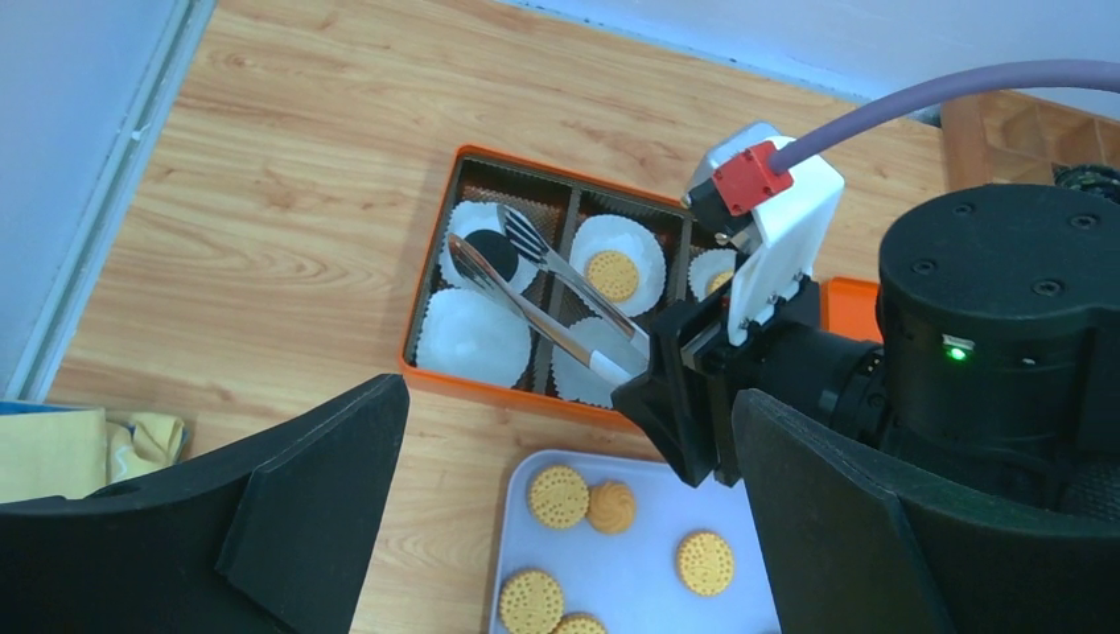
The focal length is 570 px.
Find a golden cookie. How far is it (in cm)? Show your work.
Pixel: (705, 560)
Edges: (705, 531), (705, 596)
Span in the image = 596 − 531 = 65 px
True span ≈ 4.9 cm
Distance = focal length × true span / span in the image = 570 × 4.9 / 65 = 43.0 cm
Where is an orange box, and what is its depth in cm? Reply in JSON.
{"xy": [558, 197], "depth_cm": 50.7}
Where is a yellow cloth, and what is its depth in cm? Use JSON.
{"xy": [71, 452], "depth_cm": 35.2}
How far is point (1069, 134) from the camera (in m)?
0.697
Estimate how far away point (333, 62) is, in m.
0.530
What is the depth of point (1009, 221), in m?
0.150
